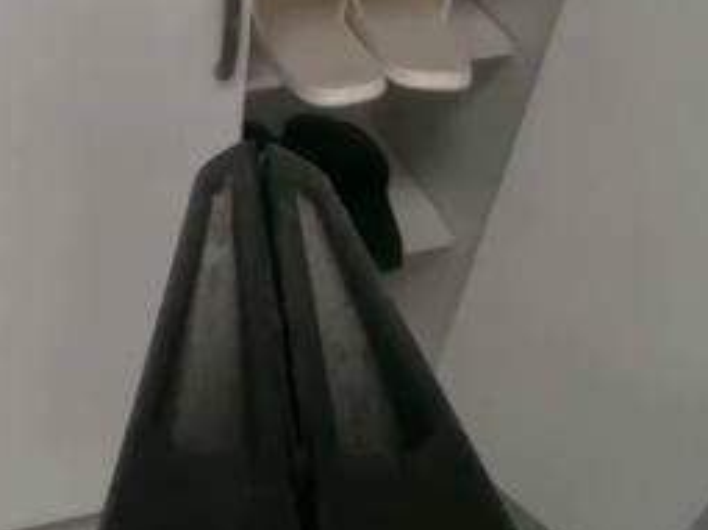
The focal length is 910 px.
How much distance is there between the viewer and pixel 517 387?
0.931 m

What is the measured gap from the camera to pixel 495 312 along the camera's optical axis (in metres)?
0.904

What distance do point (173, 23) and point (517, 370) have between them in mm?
525

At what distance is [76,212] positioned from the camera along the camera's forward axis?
614mm

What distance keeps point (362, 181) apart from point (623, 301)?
0.938 feet

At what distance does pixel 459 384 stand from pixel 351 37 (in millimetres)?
411

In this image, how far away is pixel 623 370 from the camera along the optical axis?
0.835 meters

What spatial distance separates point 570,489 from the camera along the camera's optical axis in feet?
3.121

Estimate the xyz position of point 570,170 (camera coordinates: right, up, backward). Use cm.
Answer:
(17.0, 7.8, -77.5)

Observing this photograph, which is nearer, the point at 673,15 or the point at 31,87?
the point at 31,87

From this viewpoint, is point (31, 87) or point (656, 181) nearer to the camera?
point (31, 87)

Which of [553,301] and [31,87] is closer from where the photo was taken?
[31,87]

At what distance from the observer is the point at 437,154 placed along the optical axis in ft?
3.123

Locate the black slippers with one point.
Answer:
[351, 170]

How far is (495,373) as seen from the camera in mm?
944

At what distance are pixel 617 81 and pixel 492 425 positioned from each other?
410 mm

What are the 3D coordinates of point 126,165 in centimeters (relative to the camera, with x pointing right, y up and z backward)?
(-15.8, 6.9, -60.6)

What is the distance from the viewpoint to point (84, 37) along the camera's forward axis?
1.704 ft
